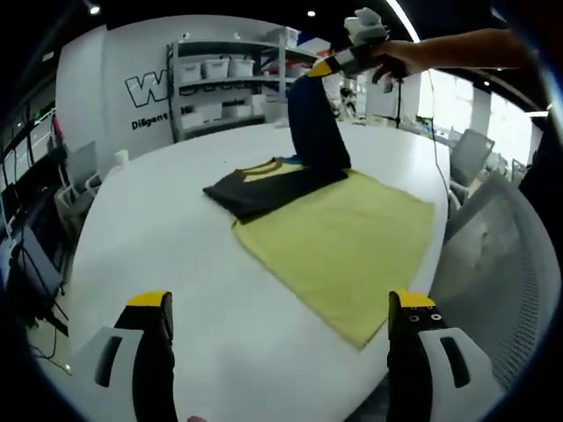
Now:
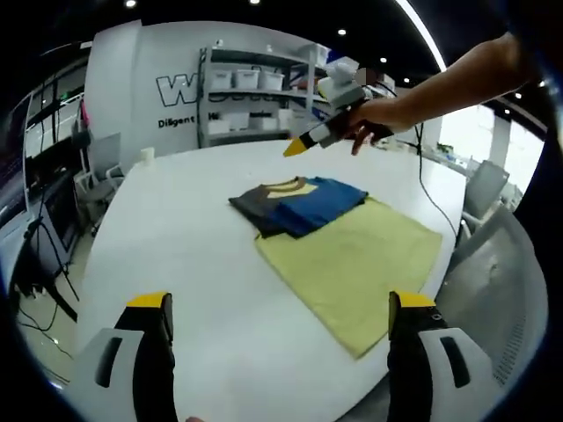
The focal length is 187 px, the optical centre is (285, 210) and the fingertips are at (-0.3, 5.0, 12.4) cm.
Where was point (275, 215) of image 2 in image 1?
[253, 199]
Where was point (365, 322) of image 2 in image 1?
[362, 309]
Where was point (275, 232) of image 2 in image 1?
[254, 217]
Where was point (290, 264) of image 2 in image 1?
[271, 249]
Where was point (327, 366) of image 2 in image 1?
[326, 361]
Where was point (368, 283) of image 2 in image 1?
[358, 264]
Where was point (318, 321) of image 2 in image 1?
[309, 309]
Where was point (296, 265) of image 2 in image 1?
[278, 250]
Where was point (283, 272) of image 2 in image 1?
[265, 258]
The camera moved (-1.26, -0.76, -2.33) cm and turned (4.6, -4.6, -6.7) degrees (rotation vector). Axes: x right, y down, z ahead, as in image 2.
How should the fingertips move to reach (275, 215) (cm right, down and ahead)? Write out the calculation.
Match in image 1: (253, 199)
Lens distortion: small
Corrected for the turn = (253, 199) rotated by (-4.6, 4.6, 6.7) degrees = (269, 211)
Disparity in x = 269 - 275 = -6 px, too small to triangulate
Estimated depth ≈ 37.1 cm
Right of the camera = (x - centre x) · depth / focal length = (275 - 285) · 37.1 / 187 = -2.0 cm
Down from the camera = (y - centre y) · depth / focal length = (215 - 210) · 37.1 / 187 = 1.0 cm
Offset = (right, down, depth) - fingertips = (-2.0, 1.0, 37.1) - (-0.3, 5.0, 12.4) = (-1.7, -4.0, 24.7) cm
Between the fingers? no
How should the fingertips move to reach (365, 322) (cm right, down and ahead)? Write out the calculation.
Match in image 1: (362, 309)
Lens distortion: too large to triangulate
Estimated depth ≈ 18.1 cm
Right of the camera ≈ 9.7 cm
Down from the camera ≈ 13.5 cm
Offset = (right, down, depth) - fingertips = (9.7, 13.5, 18.1) - (-0.3, 5.0, 12.4) = (10.0, 8.5, 5.7) cm
Between the fingers? no
